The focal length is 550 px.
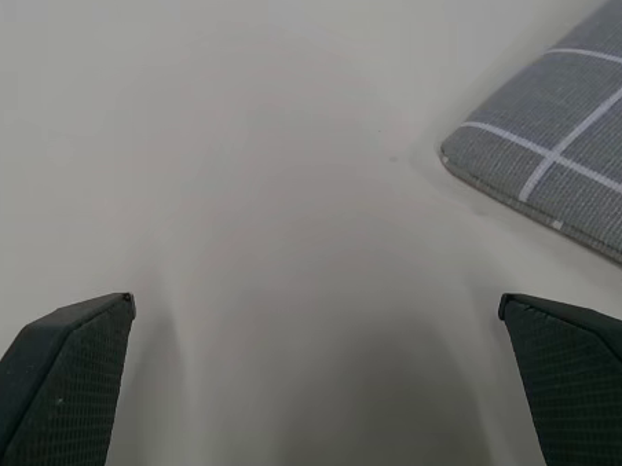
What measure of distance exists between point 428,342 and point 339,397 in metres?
0.022

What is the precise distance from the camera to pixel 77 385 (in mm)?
71

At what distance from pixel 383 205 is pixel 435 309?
31 millimetres

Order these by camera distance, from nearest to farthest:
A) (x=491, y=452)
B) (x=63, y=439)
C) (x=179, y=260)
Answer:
(x=63, y=439)
(x=491, y=452)
(x=179, y=260)

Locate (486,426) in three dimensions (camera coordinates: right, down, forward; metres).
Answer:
(0.032, 0.036, 0.101)

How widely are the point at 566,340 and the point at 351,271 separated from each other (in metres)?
0.050

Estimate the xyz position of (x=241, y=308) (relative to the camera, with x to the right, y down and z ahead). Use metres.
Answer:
(-0.015, 0.016, 0.117)

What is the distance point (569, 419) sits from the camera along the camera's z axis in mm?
80

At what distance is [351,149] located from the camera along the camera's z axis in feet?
0.494

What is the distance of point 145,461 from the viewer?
97 millimetres

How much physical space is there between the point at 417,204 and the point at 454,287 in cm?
2.5

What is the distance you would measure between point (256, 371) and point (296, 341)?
0.010m

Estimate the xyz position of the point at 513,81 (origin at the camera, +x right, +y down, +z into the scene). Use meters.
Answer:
(0.057, -0.043, 0.161)

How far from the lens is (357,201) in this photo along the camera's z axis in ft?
0.449

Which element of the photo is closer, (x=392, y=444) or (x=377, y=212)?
(x=392, y=444)

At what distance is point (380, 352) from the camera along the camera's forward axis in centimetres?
11.1

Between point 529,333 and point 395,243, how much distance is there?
42mm

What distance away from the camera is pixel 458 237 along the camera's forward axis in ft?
0.424

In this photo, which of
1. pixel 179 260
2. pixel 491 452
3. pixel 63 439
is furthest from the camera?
pixel 179 260

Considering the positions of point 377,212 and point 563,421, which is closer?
point 563,421

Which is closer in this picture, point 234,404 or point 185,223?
point 234,404

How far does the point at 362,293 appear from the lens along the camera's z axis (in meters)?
0.119

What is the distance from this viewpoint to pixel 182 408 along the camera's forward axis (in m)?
0.104
